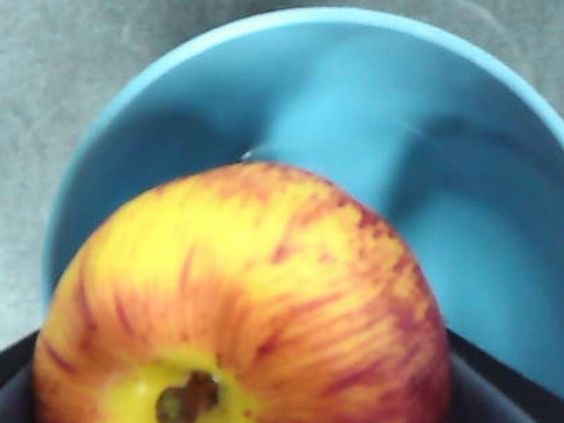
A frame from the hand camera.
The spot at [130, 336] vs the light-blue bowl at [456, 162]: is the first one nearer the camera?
yes
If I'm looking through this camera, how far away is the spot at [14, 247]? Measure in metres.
0.19
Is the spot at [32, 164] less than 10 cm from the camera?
no
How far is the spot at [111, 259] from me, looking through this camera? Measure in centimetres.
9
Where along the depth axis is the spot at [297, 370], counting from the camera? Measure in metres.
0.08
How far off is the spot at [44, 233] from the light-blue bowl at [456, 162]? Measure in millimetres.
122
